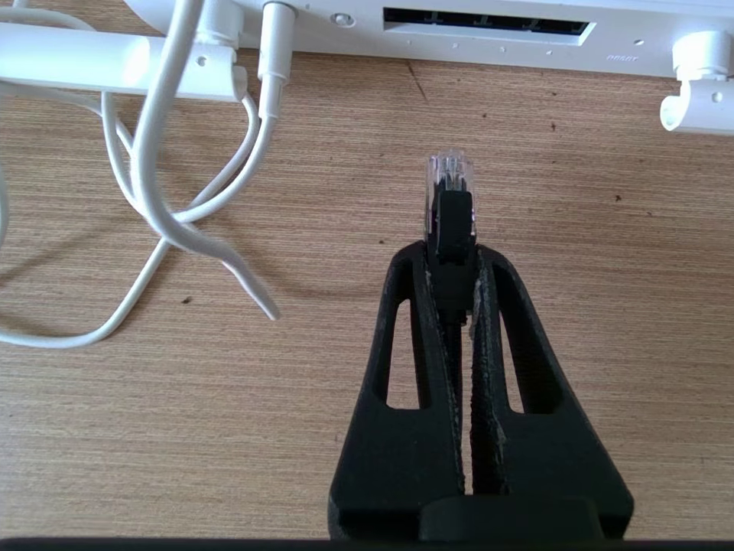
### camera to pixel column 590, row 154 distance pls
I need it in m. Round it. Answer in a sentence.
Pixel column 590, row 154 is at a depth of 0.15 m.

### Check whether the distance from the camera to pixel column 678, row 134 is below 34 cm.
yes

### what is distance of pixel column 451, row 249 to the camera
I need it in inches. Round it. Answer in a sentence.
The camera is separated from pixel column 451, row 249 by 4 in.

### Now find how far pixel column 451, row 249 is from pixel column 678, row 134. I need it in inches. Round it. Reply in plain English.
Straight-line distance, pixel column 678, row 134 to pixel column 451, row 249: 4 in.

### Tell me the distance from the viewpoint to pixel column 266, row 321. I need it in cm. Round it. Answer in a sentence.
From the viewpoint of this photo, pixel column 266, row 321 is 16 cm away.

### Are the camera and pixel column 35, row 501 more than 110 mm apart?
yes

